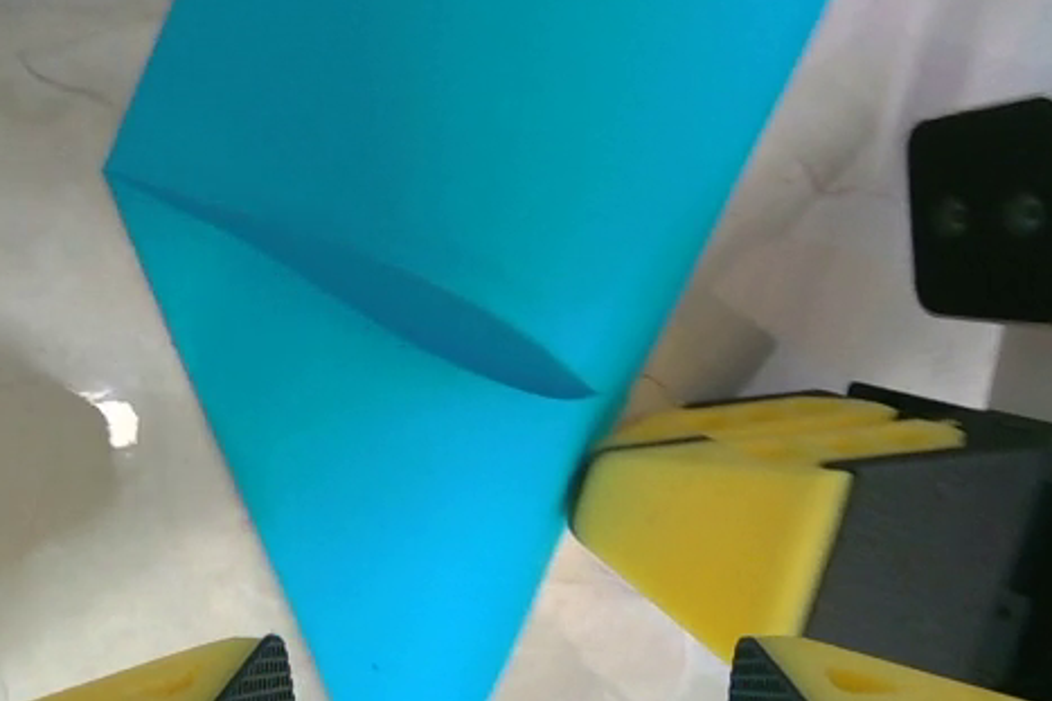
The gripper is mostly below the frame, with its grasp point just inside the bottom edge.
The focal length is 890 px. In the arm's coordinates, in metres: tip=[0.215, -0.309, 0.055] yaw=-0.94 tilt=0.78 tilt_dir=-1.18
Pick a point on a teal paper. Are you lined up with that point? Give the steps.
Teal paper: pixel (476, 52)
Spot straight below the gripper: (303, 496)
Offset right in the image ≈ 0.032 m
Offset up in the image ≈ 0.051 m
Image right, in the arm's axes = (cos(yaw), sin(yaw)) = (cos(-0.94), sin(-0.94)) = (0.590, -0.808)
Image up, in the arm's axes = (-sin(yaw), cos(yaw)) = (0.808, 0.590)
Move = offset right · image right + offset up · image up = 0.032 · (0.590, -0.808) + 0.051 · (0.808, 0.590) = (0.060, 0.004) m
New position = tip + move = (0.215, -0.309) + (0.060, 0.004) = (0.275, -0.305) m
Distance to move = √(0.060² + 0.004²) = 0.060 m
Lined up (within 0.02 m)? 0.060 ≥ 0.02, so no
